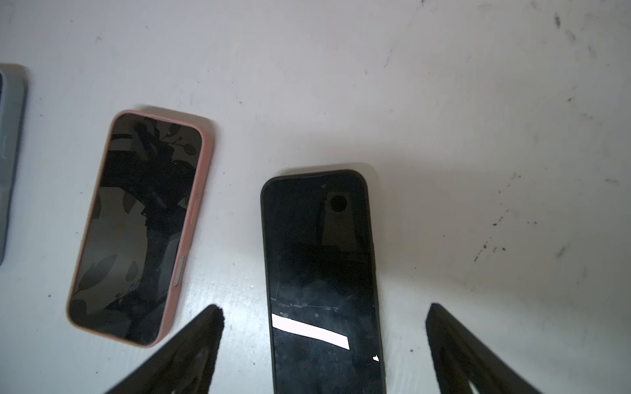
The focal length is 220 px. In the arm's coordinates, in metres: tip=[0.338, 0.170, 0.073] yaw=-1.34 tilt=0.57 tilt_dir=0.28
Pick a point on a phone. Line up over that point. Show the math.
Phone: at (327, 356)
Going straight down, the gripper lands at: (323, 279)
Gap right in the picture ≈ 0.003 m
Gap up in the picture ≈ -0.049 m
Picture right, in the arm's axes = (cos(yaw), sin(yaw)) = (cos(-1.34), sin(-1.34)) = (0.229, -0.973)
Picture up, in the arm's axes = (-sin(yaw), cos(yaw)) = (0.973, 0.229)
Move = gap right × picture right + gap up × picture up = 0.003 × (0.229, -0.973) + (-0.049) × (0.973, 0.229) = (-0.047, -0.014) m
Goal = tip + move = (0.338, 0.170) + (-0.047, -0.014) = (0.291, 0.156) m
Distance to move = √((-0.047)² + (-0.014)²) = 0.049 m
Lined up before the move (within 0.02 m)? 0.049 ≥ 0.02, so no
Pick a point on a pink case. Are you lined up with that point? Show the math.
Pink case: at (207, 140)
Going straight down, the gripper lands at: (323, 279)
Gap right in the picture ≈ -0.083 m
Gap up in the picture ≈ 0.090 m
Picture right, in the arm's axes = (cos(yaw), sin(yaw)) = (cos(-1.34), sin(-1.34)) = (0.229, -0.973)
Picture up, in the arm's axes = (-sin(yaw), cos(yaw)) = (0.973, 0.229)
Move = gap right × picture right + gap up × picture up = -0.083 × (0.229, -0.973) + 0.090 × (0.973, 0.229) = (0.069, 0.101) m
Goal = tip + move = (0.338, 0.170) + (0.069, 0.101) = (0.407, 0.271) m
Distance to move = √(0.069² + 0.101²) = 0.122 m
Lined up (within 0.02 m)? 0.122 ≥ 0.02, so no
